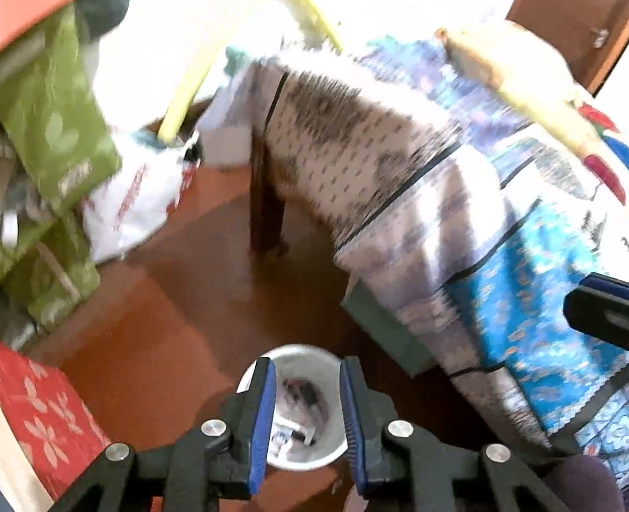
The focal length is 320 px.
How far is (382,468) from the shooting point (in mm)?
64

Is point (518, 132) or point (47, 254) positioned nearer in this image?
point (518, 132)

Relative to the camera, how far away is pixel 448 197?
1.009 ft

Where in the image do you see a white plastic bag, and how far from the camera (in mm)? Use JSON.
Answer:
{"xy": [137, 200], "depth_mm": 668}

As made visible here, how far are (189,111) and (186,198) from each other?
13.87 inches

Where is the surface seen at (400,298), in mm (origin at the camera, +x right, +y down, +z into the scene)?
(102, 49, 371)

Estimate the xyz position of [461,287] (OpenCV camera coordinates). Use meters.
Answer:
(0.161, 0.032, 0.325)

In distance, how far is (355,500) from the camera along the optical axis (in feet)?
1.595

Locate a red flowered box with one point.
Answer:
(42, 410)

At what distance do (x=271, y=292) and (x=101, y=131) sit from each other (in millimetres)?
499

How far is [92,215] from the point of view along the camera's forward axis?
0.626 meters

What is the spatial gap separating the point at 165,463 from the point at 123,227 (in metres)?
0.752

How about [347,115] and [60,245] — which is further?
[60,245]

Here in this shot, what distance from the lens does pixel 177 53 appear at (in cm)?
76.2

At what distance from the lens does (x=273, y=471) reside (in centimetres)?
52.5

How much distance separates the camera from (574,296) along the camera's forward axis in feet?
0.336

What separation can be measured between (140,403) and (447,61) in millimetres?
1012

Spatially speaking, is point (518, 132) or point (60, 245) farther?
point (60, 245)

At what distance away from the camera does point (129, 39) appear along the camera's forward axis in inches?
24.15

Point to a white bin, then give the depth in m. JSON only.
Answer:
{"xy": [310, 460], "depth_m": 0.422}

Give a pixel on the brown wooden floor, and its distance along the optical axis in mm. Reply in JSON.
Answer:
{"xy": [184, 326], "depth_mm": 653}
